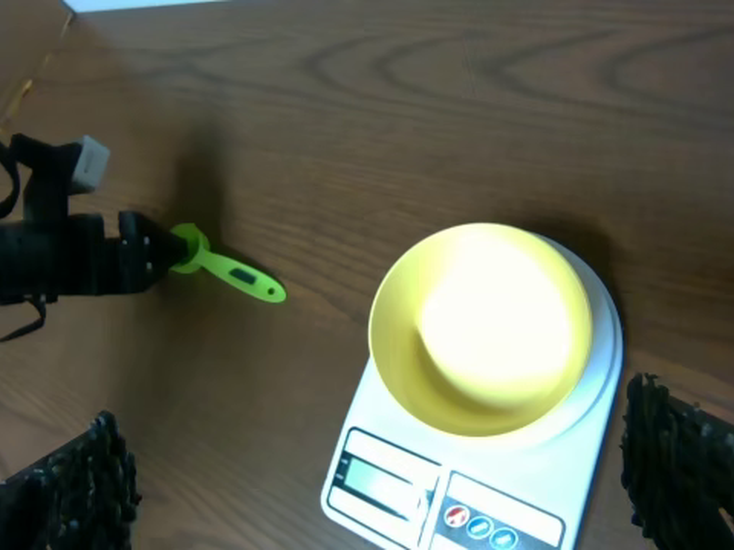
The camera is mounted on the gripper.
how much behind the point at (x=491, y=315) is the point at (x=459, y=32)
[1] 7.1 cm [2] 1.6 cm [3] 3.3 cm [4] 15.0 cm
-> [4] 15.0 cm
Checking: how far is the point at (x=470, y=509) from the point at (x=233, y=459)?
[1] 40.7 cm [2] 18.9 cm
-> [2] 18.9 cm
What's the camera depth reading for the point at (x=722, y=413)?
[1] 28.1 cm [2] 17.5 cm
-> [1] 28.1 cm
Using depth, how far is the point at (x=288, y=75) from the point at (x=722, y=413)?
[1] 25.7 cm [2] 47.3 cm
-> [2] 47.3 cm
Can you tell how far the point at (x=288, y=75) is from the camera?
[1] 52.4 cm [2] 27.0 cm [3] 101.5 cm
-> [1] 52.4 cm
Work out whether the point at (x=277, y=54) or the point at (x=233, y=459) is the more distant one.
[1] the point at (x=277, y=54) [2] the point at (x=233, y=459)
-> [1] the point at (x=277, y=54)
